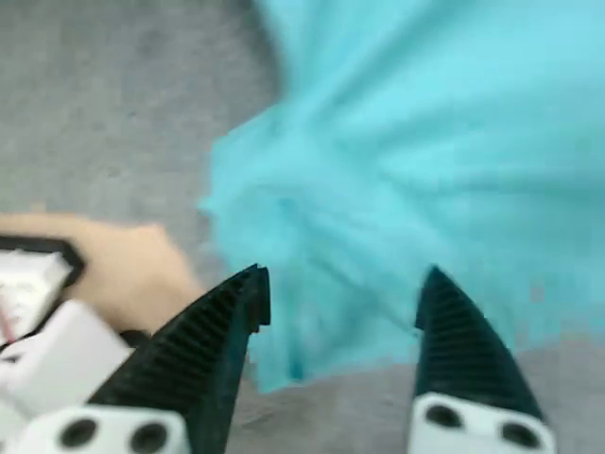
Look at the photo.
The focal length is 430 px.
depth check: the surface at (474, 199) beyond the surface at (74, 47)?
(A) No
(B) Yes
B
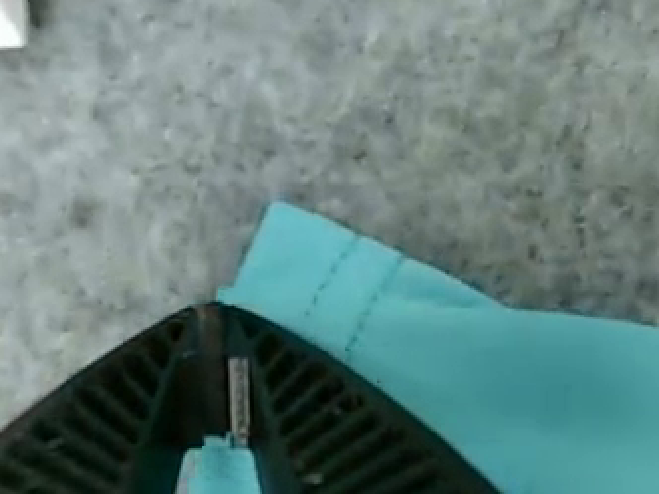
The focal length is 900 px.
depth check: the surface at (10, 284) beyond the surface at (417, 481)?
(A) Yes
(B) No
A
